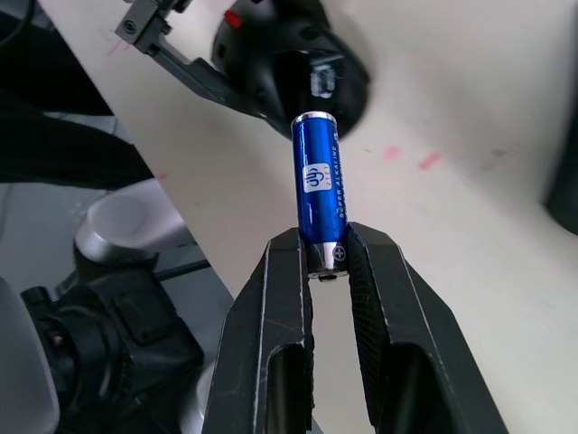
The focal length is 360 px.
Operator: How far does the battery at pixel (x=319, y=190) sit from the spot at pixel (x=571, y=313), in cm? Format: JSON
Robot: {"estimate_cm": 12.6}
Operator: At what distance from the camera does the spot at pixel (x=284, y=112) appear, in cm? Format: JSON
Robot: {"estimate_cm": 17.8}
